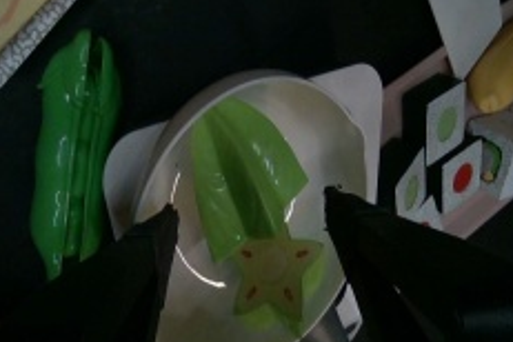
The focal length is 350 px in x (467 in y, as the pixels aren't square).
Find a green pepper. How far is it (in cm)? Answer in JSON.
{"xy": [72, 142], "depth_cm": 15.0}
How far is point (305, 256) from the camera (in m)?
0.17
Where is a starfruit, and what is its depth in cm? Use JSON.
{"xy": [247, 205], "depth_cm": 13.9}
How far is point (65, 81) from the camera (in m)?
0.14
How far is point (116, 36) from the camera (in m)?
0.17
